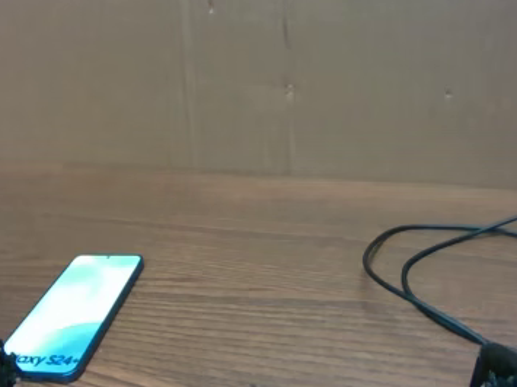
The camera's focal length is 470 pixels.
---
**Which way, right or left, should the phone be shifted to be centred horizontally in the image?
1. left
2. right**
2

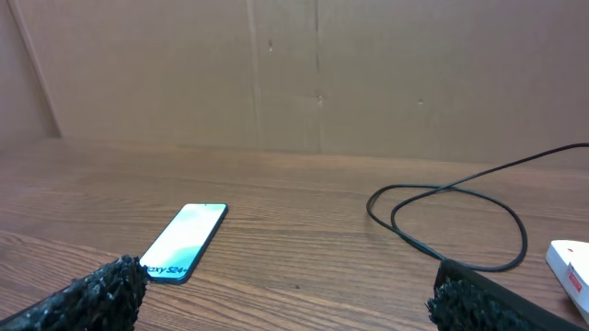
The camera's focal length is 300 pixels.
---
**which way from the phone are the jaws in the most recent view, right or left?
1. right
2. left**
1

